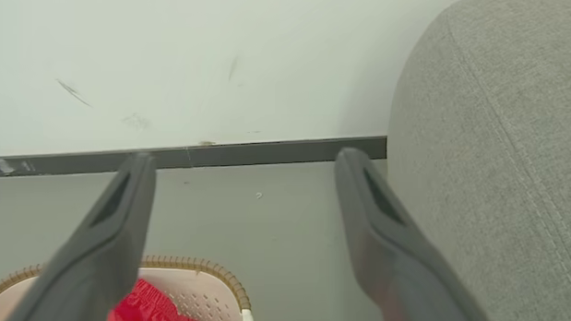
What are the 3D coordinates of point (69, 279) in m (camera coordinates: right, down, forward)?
(-0.035, 0.019, 0.071)

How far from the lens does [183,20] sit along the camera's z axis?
56.2 centimetres

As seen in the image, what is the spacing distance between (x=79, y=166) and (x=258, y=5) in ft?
1.406

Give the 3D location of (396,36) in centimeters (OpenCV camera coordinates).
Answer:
(13.4, -15.2, 57.6)

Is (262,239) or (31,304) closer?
(31,304)

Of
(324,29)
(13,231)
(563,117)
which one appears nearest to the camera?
(563,117)

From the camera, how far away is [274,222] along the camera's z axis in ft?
2.151

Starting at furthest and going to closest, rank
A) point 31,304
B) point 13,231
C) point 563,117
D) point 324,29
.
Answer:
point 13,231 > point 324,29 > point 563,117 > point 31,304

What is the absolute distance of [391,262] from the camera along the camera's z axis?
0.081 meters

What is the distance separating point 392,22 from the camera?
0.563 metres

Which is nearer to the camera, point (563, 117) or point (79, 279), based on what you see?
point (79, 279)

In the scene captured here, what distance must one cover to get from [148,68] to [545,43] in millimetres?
468

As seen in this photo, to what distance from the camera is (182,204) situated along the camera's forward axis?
69.3 cm

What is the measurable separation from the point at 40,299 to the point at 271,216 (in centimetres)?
60.2

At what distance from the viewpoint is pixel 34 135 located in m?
0.710

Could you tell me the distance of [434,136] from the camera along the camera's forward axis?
1.162 ft

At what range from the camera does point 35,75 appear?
625 millimetres

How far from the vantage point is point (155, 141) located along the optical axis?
2.331ft

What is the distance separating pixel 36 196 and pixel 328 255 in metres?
0.495

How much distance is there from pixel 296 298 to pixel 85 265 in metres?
0.523

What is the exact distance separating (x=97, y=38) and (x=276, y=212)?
1.140ft

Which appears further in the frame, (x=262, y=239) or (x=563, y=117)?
(x=262, y=239)

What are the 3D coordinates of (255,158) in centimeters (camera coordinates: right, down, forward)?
(-4.7, -0.5, 72.7)
